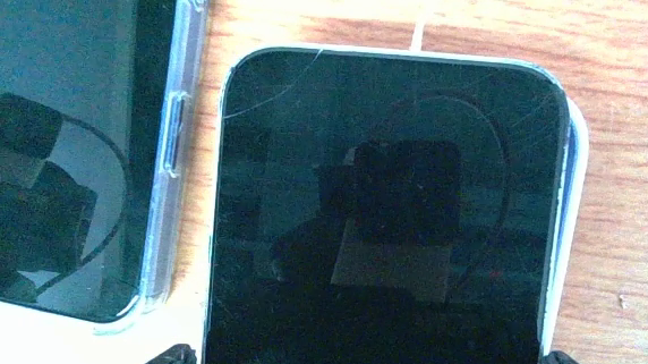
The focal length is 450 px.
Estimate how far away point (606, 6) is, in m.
0.104
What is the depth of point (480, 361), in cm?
8.9
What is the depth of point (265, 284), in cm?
9.1
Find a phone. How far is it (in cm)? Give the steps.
Location: (389, 234)
Edges: (213, 263), (549, 286)
Size in pixels = √((549 − 213)² + (286 − 263)²) = 337 px
True size ≈ 6.8 cm
Distance from the camera = focal length × true size / size in pixels = 450 × 6.8 / 337 = 9.1 cm
